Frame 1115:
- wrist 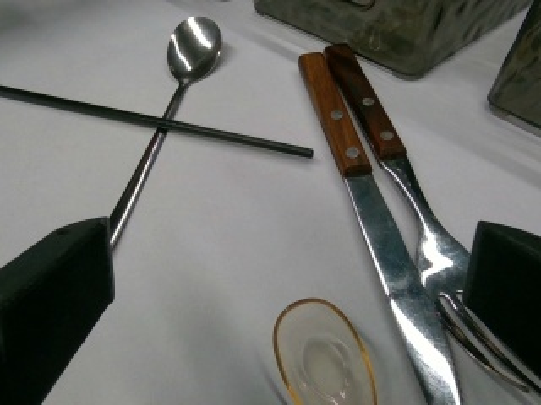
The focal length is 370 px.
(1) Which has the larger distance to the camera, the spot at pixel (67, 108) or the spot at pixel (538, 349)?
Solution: spot at pixel (67, 108)
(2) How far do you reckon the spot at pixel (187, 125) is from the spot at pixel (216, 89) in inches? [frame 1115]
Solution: 1.5
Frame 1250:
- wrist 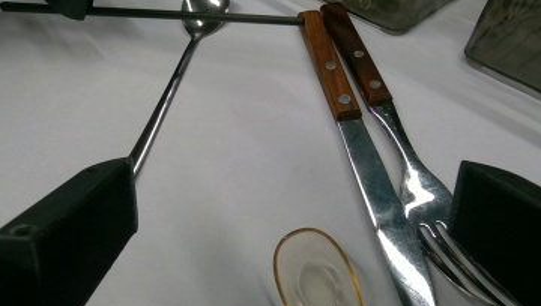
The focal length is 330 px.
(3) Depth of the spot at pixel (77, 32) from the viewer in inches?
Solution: 9.8
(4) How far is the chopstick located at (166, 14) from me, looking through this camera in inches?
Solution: 8.6
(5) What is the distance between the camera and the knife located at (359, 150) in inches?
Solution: 6.1
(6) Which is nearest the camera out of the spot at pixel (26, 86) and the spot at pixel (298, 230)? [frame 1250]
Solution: spot at pixel (298, 230)
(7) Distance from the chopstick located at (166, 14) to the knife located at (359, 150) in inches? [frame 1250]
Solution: 6.4
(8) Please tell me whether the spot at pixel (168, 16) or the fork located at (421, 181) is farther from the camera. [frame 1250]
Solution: spot at pixel (168, 16)
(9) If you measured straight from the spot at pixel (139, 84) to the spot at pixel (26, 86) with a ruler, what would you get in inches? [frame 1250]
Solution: 3.3
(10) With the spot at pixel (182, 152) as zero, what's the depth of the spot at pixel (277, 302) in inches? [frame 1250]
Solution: -1.8
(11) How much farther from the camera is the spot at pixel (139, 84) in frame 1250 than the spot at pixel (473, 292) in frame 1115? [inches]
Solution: 4.5
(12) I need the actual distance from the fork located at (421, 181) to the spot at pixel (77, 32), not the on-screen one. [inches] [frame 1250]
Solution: 10.4
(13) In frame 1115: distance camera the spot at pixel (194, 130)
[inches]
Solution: 7.7
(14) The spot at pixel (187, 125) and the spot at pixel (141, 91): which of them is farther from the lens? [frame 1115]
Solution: spot at pixel (141, 91)
